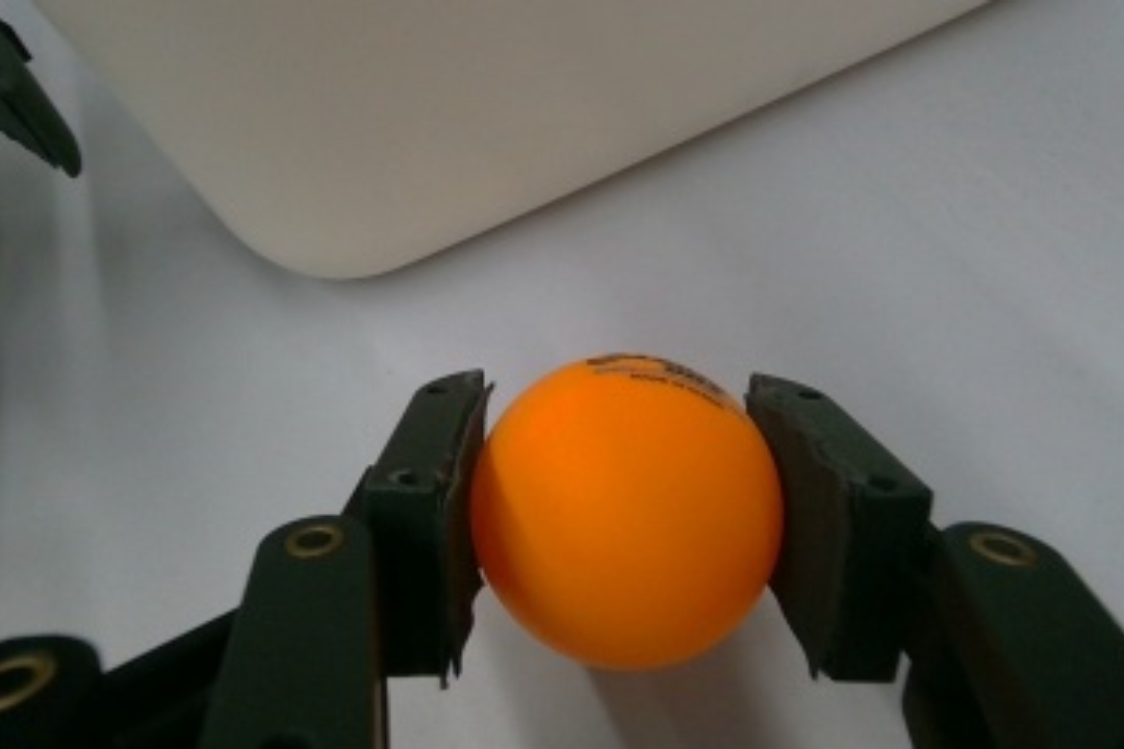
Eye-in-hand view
Operator: I'm about to grab the orange ball. How wide is it, in millimetres? Tell me briefly.
Robot: 33 mm or so.
Operator: Give me the range from the camera to the orange ball. In millimetres, please. Tell me briefly.
Robot: It's roughly 65 mm from the lens.
